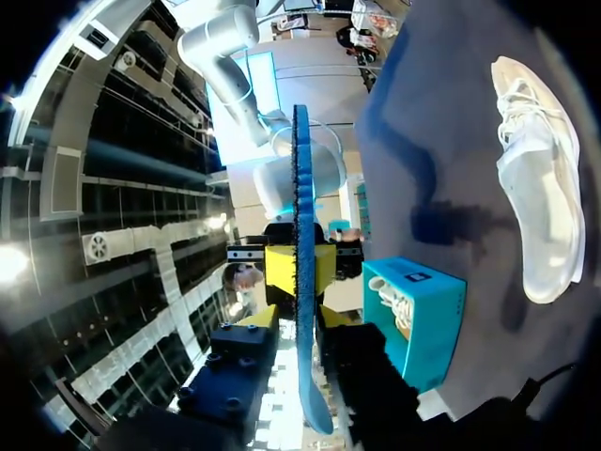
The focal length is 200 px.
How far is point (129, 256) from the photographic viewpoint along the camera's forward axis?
10.192 feet

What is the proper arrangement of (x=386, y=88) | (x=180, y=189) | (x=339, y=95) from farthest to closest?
(x=180, y=189)
(x=339, y=95)
(x=386, y=88)

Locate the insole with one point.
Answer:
[300,236]

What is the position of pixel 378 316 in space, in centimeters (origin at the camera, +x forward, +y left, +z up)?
(65.3, -30.1, -32.2)

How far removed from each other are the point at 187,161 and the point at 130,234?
2830mm

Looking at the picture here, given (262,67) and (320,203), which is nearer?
(262,67)

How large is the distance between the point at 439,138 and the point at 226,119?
175.4 centimetres

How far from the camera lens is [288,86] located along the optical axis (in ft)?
6.380

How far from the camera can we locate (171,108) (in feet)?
12.781

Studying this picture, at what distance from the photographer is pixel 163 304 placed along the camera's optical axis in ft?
12.522

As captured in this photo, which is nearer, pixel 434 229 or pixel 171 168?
pixel 434 229

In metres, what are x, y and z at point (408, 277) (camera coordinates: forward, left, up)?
(0.401, -0.253, -0.109)

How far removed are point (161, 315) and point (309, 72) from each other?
556.4cm

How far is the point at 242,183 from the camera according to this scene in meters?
2.157

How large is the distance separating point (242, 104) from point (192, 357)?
625.7 cm

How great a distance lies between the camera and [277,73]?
1.924 meters

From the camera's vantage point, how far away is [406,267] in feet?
1.608

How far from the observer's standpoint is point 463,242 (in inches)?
11.78
